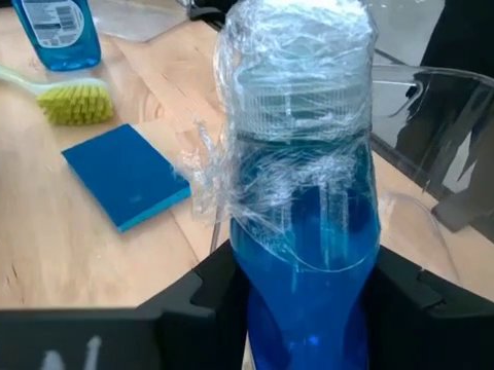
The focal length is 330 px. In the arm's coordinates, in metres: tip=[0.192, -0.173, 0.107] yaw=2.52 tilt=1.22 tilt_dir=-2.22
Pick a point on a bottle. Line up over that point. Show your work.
Bottle: at (298, 195)
Going straight down, the gripper lands at: (299, 246)
Error right in the picture ~ -0.005 m
Error up in the picture ~ -0.018 m (measured parallel to the ground, though from here the point appears above the landing spot)
Picture right, in the arm's axes = (cos(yaw), sin(yaw)) = (cos(2.52), sin(2.52)) = (-0.813, 0.582)
Picture up, in the arm's axes = (-sin(yaw), cos(yaw)) = (-0.582, -0.813)
Move = error right * picture right + error up * picture up = -0.005 * (-0.813, 0.582) + (-0.018) * (-0.582, -0.813) = (0.015, 0.012) m
New position = tip + move = (0.192, -0.173) + (0.015, 0.012) = (0.207, -0.161) m
Length of the move = sqrt(0.015**2 + 0.012**2) = 0.019 m
Lined up before the move (within 0.02 m)? 0.019 < 0.02, so yes
